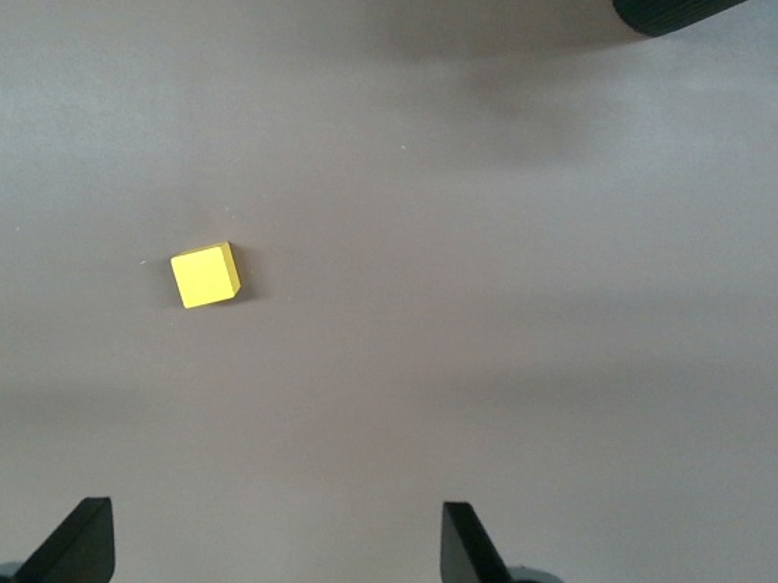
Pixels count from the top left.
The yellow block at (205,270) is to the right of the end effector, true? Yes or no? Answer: no
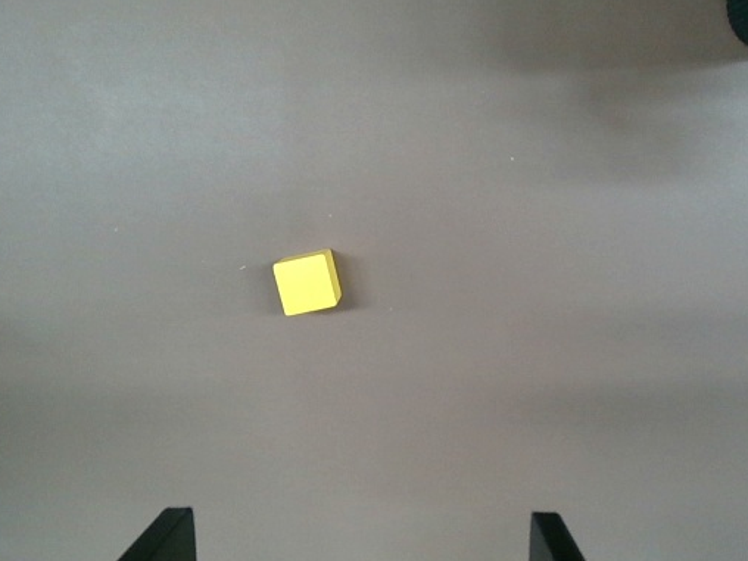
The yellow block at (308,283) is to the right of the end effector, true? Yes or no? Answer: no
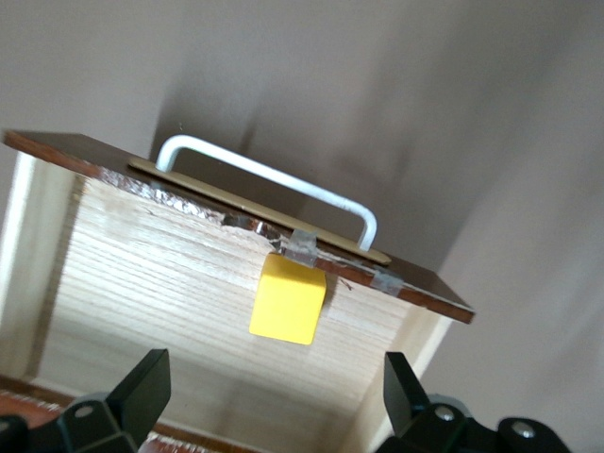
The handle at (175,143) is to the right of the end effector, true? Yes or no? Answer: no
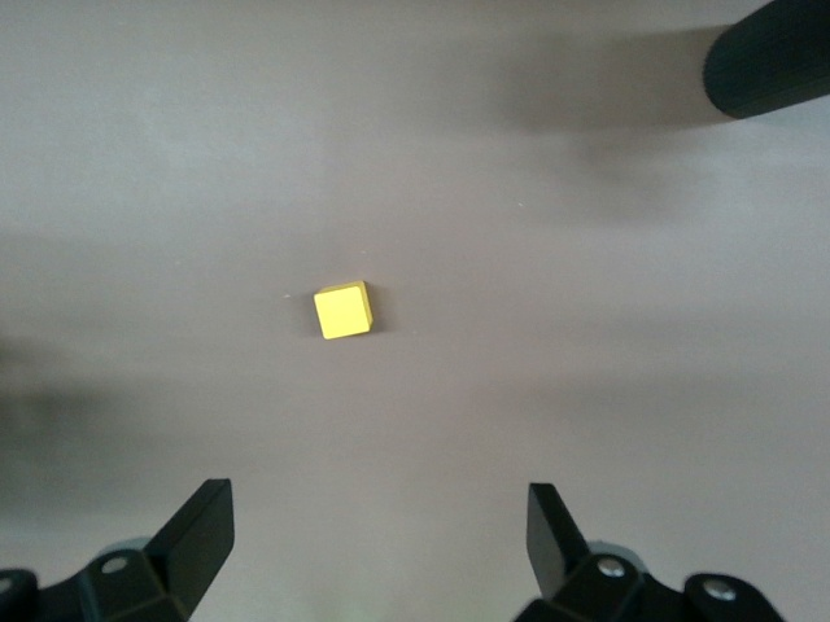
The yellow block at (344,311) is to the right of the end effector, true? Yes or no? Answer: no
